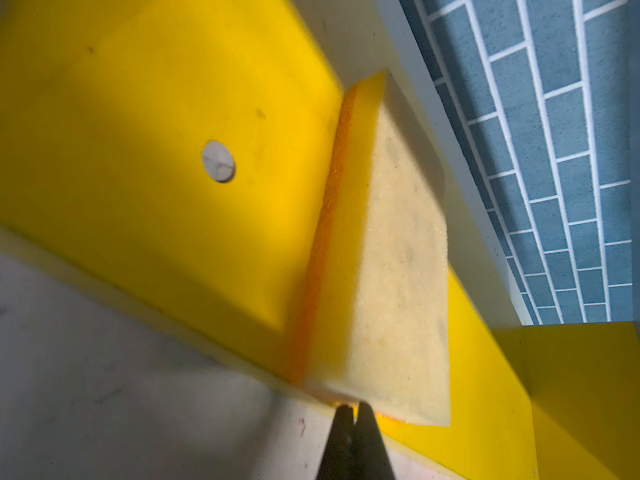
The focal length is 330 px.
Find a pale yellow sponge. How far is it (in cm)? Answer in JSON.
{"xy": [372, 345], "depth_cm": 8.9}
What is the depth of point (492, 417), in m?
0.254
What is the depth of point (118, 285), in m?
0.061
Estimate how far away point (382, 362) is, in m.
0.091
